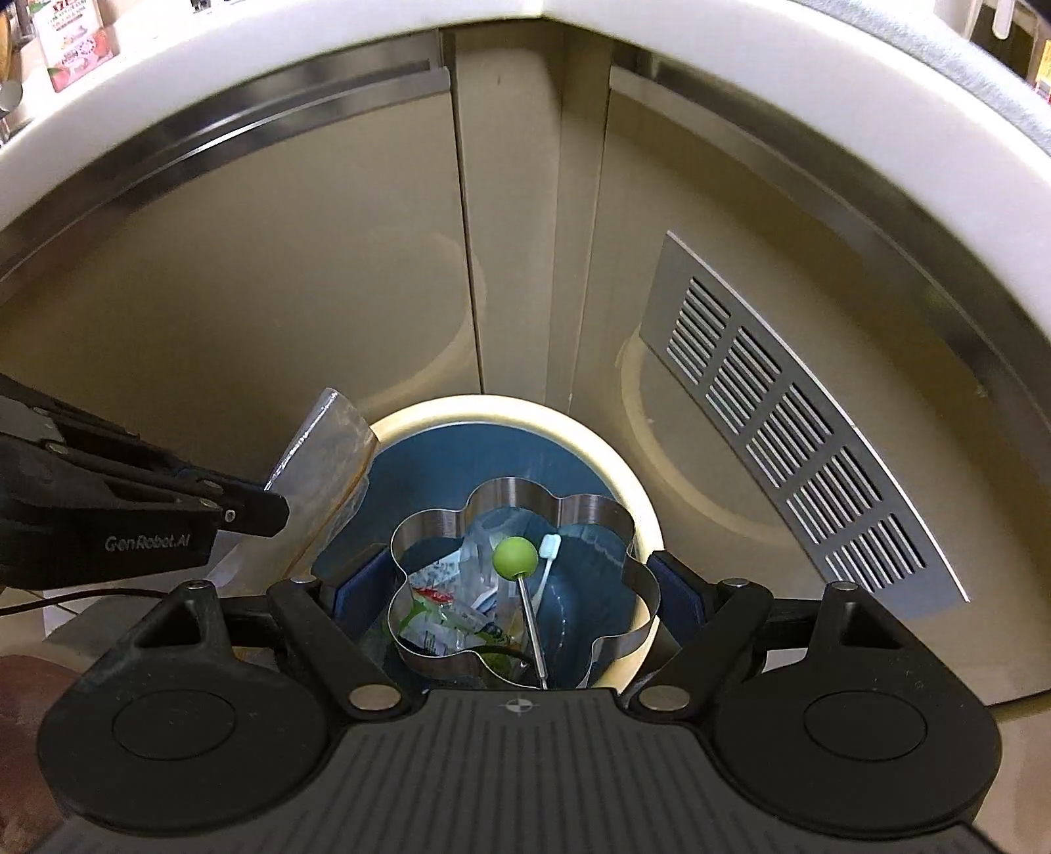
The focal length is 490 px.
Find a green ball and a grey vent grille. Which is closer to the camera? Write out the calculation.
Green ball: at (516, 556), depth: about 13.2 cm
Grey vent grille: at (841, 502), depth: about 19.1 cm
Comparison: 13.2 < 19.1
Closer to the camera: green ball
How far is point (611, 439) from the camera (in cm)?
40.7
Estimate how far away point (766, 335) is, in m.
0.198
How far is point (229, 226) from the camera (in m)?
0.210
